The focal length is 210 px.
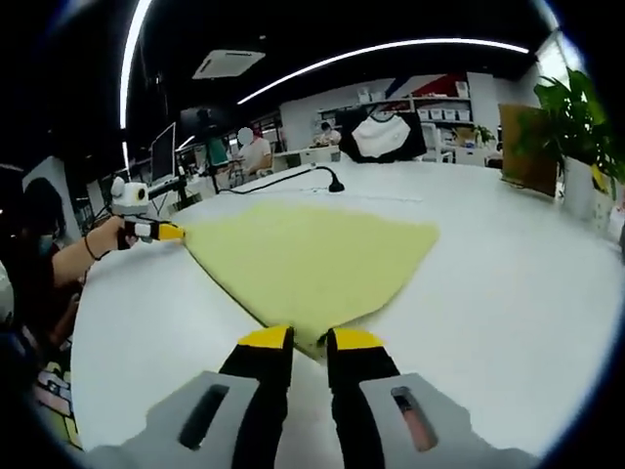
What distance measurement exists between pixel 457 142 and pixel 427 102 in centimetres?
233.3

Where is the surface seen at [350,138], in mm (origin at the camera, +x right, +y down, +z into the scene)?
(220, -525, 1032)

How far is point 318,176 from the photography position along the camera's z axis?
715 mm

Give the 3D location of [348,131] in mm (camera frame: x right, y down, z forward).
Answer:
(214, -575, 1043)

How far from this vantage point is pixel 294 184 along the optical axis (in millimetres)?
644

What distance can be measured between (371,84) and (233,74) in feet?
11.365

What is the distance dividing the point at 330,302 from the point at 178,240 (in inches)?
13.82

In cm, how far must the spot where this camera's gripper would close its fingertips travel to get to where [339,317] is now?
1.3

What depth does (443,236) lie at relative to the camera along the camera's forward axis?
21.5 centimetres

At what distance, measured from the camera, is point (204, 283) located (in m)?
0.208

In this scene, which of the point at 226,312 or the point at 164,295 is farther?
the point at 164,295

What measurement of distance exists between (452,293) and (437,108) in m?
5.014

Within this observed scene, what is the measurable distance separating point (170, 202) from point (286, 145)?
558.7cm

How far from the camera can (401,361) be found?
98 millimetres

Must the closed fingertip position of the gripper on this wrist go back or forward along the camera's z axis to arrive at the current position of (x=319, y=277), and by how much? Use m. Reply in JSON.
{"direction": "forward", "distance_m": 0.058}

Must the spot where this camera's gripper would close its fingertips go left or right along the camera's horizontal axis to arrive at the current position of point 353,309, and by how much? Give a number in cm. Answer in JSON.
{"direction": "right", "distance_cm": 2.0}

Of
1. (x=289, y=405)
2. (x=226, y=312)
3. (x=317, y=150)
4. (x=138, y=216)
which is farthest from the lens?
(x=317, y=150)

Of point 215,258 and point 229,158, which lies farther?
point 229,158

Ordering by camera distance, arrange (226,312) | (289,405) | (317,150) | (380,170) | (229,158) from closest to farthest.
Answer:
(289,405), (226,312), (380,170), (229,158), (317,150)

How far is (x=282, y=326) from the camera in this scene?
103 mm

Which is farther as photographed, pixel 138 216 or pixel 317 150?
pixel 317 150

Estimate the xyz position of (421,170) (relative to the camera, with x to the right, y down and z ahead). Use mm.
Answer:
(380, -216, 607)

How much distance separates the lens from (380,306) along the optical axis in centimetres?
14.1

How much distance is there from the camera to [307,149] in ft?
11.689

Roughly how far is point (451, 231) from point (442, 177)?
37.8 cm

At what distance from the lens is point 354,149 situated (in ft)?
3.297

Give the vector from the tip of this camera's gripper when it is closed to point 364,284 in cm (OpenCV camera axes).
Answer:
(3.5, -1.2, 3.9)
